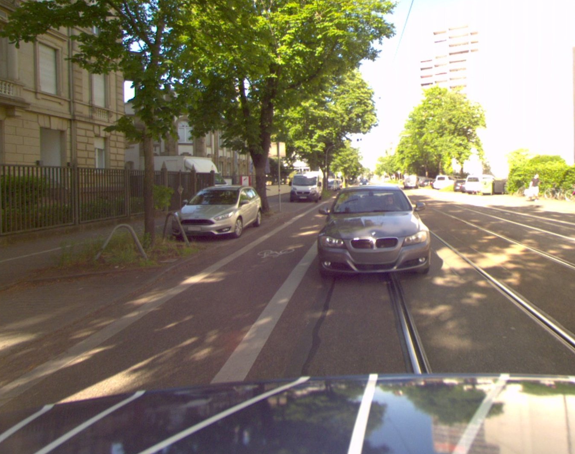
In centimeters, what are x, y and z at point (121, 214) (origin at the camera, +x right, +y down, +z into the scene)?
(-565, -56, 1575)

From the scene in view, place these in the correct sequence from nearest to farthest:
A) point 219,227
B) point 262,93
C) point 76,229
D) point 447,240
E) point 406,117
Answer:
point 447,240 → point 219,227 → point 76,229 → point 262,93 → point 406,117

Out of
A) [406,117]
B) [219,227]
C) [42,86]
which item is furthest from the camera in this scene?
[406,117]

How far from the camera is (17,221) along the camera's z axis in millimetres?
11598

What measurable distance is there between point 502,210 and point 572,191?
541 cm

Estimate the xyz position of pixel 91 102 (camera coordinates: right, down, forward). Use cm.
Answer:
(-989, -670, 2272)

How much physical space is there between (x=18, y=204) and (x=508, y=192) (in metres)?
28.4

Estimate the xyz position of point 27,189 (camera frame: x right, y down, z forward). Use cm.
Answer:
(-654, -109, 1198)

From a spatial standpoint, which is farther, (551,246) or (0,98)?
(0,98)

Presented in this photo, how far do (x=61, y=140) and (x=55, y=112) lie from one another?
140cm

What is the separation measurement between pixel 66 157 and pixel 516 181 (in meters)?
27.9

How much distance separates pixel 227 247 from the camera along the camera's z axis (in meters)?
11.1

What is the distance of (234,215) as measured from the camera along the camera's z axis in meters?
11.7

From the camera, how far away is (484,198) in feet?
85.9

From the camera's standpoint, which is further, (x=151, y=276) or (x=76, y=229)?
(x=76, y=229)

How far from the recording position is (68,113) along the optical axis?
21536 mm

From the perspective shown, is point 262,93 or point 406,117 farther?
point 406,117

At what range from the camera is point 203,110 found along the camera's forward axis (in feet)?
53.8

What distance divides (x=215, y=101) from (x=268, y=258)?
8511mm

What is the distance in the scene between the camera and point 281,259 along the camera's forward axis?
887 centimetres

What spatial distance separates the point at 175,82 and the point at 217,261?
416cm

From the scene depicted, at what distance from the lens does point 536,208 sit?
17.3m

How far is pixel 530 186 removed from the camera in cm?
2001
